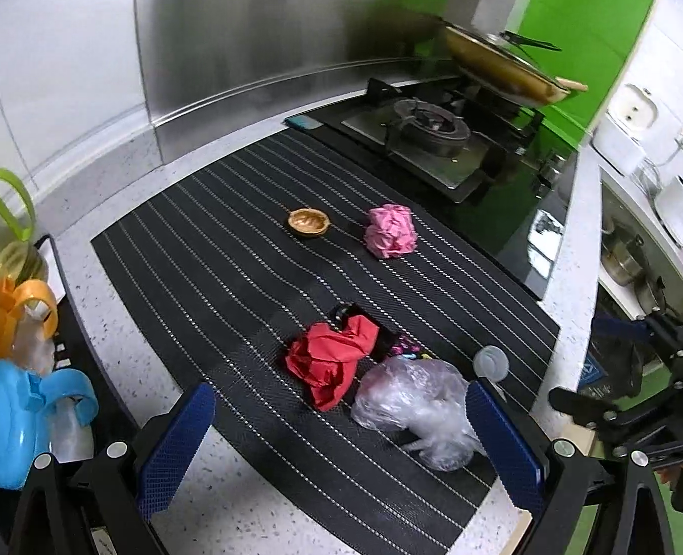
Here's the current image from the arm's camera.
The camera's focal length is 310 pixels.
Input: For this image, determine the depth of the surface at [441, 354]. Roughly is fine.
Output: 10 inches
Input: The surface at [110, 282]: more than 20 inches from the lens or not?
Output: No
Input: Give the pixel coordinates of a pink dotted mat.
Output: No pink dotted mat in this image
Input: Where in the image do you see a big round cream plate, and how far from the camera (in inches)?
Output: Not in frame
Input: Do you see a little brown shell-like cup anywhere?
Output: Yes
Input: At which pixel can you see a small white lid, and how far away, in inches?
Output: [490, 360], 9 inches
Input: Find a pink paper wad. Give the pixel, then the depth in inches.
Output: [390, 230], 10 inches
